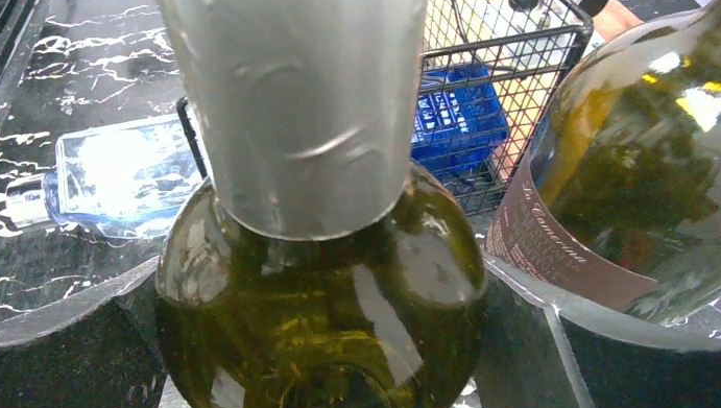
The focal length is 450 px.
Prompt: I'm checking: the spot at [45, 301] further than 40 centimeters from the camera?
Response: No.

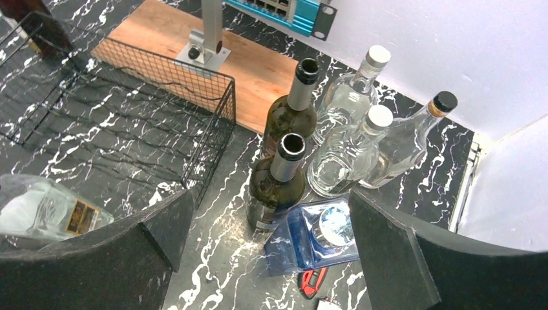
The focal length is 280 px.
Prompt: I'm checking: the spot at [236, 47] further than 160 centimeters from the camera?
Response: No.

